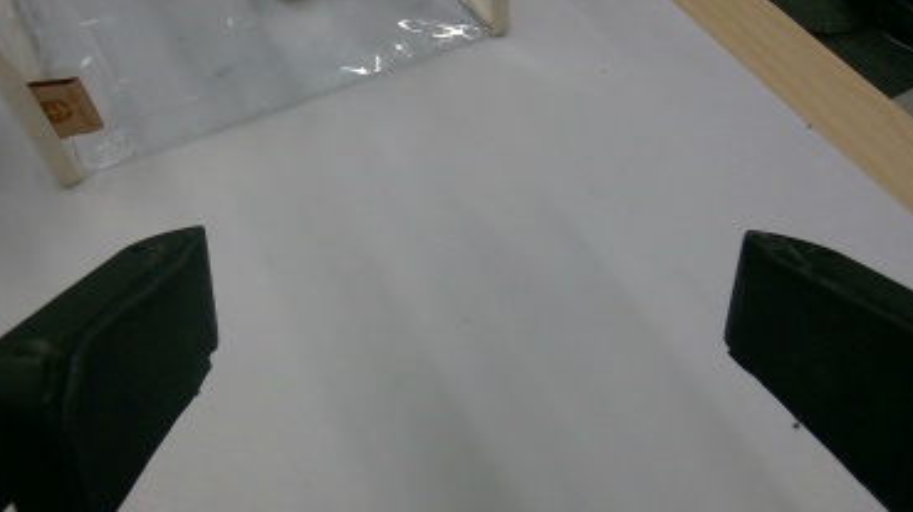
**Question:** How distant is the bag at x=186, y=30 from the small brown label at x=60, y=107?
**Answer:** 106 millimetres

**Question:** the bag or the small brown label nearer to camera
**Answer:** the small brown label

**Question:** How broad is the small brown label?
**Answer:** 18 millimetres

